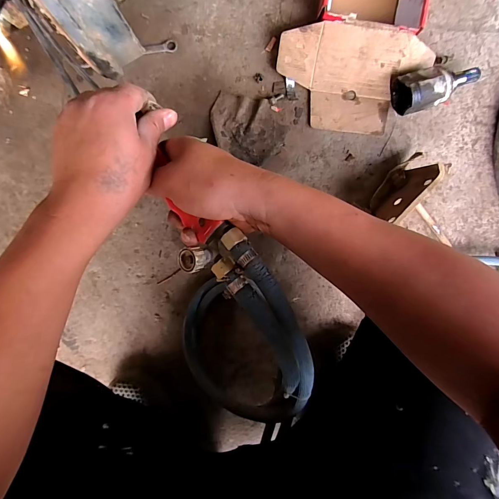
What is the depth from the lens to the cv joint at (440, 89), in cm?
61.5
